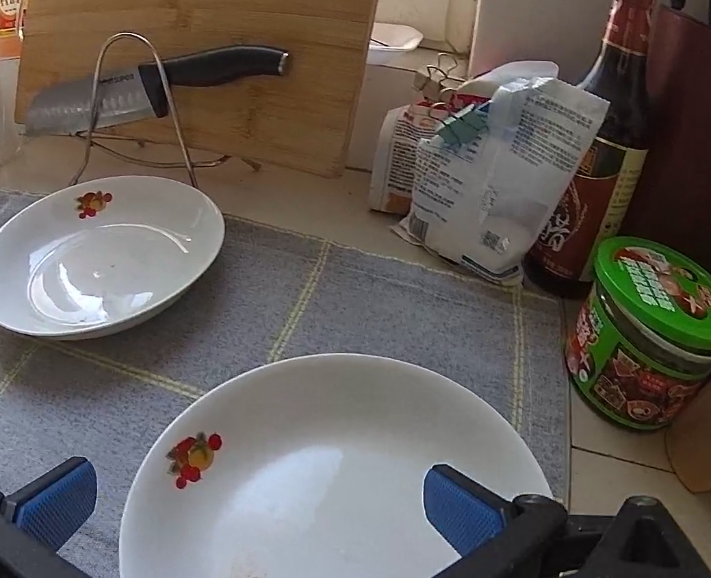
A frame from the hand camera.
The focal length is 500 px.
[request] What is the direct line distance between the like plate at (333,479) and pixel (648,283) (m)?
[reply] That's roughly 0.211 metres.
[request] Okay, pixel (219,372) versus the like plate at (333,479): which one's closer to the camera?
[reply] The like plate at (333,479) is closer.
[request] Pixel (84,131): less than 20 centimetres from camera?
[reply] nope
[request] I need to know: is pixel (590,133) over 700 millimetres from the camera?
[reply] nope
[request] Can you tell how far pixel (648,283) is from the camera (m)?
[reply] Around 0.267 metres.
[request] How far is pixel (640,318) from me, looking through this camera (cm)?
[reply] Maybe 24.6 centimetres.
